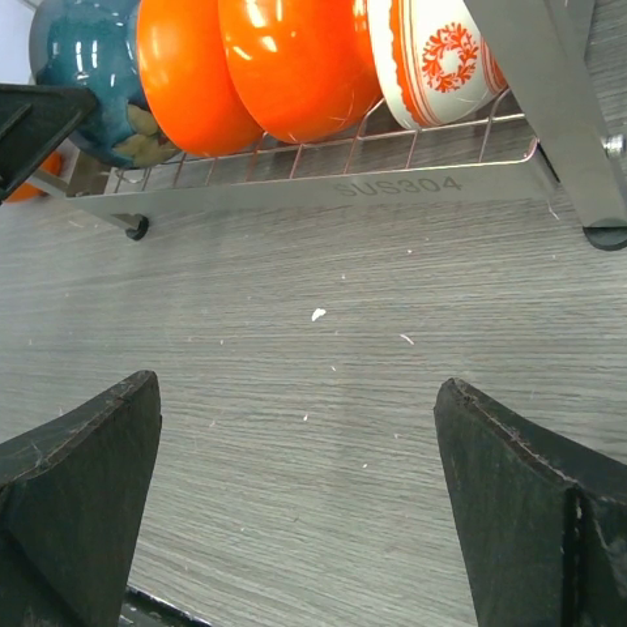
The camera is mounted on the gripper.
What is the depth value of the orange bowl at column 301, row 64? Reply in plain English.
From where the picture was taken, the orange bowl at column 301, row 64 is about 252 millimeters away.
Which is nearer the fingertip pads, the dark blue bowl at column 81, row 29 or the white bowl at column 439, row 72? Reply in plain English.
Measured against the dark blue bowl at column 81, row 29 and the white bowl at column 439, row 72, the gripper tips sit closer to the white bowl.
